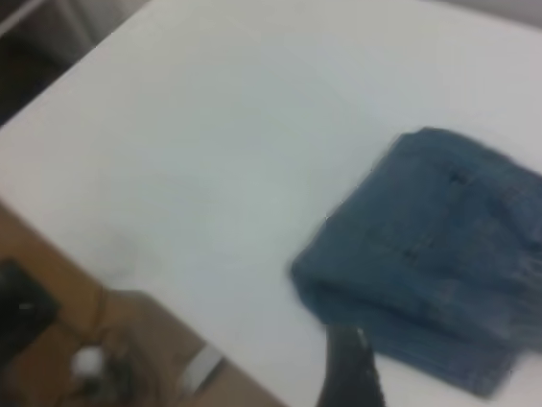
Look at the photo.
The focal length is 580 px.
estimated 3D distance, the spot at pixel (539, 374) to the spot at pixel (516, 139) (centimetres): 27.2
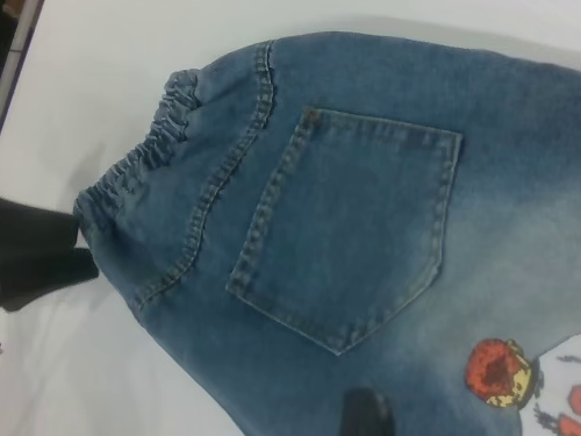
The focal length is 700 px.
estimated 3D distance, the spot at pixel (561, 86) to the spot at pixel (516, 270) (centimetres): 8.4
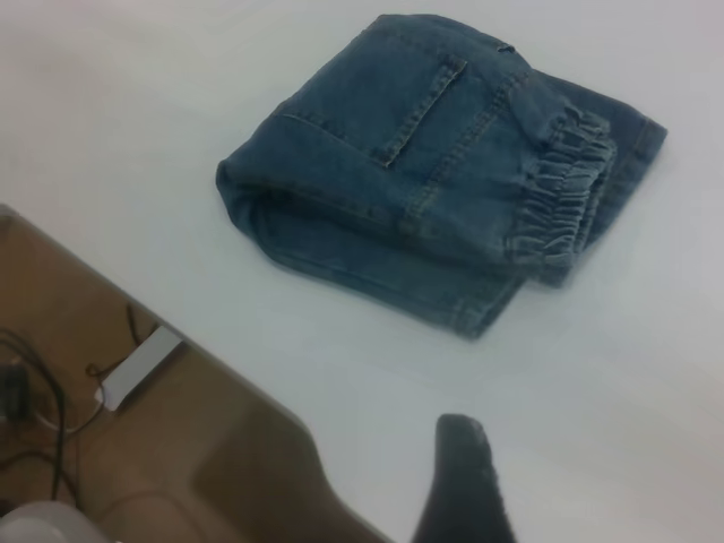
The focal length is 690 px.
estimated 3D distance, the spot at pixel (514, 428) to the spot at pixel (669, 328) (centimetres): 12.5
